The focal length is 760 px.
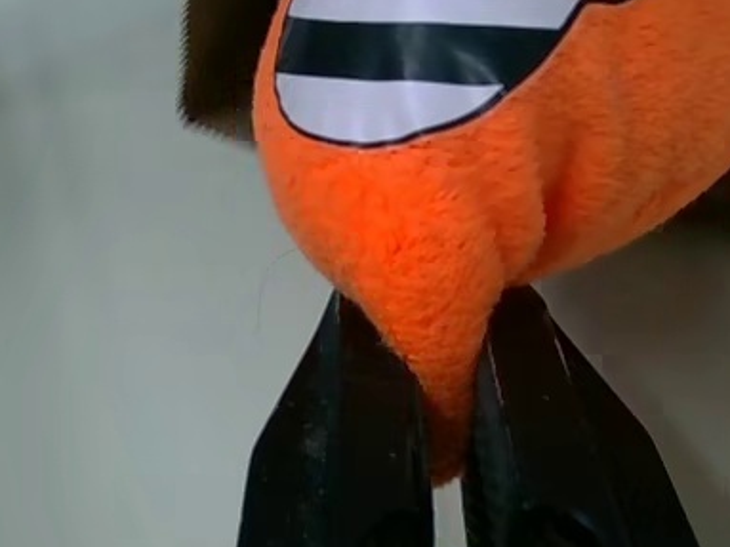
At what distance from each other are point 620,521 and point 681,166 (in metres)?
0.035

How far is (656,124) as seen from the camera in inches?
2.88

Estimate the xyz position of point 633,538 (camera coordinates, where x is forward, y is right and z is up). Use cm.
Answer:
(6.3, 2.2, -2.1)

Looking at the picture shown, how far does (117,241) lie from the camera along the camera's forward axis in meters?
0.207

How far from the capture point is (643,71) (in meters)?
0.072

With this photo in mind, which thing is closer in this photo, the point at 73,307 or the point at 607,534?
the point at 607,534

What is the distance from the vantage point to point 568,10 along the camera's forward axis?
0.071m

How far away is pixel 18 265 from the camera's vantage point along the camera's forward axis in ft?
0.710

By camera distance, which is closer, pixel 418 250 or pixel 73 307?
pixel 418 250

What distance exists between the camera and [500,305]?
80 mm

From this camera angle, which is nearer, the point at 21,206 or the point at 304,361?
the point at 304,361

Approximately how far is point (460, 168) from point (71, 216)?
0.176 metres

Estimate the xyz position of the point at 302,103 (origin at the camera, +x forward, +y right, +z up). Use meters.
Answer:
(0.080, -0.007, 0.018)

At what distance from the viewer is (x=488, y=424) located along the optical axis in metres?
0.070

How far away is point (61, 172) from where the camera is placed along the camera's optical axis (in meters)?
0.227

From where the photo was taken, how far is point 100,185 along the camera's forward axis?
21.8 centimetres

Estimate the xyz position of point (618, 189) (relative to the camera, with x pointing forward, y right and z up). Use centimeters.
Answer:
(7.5, 2.5, 0.8)

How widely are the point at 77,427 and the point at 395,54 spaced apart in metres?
0.144

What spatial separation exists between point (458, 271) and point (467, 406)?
0.015 meters

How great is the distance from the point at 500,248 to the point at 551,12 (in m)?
0.023
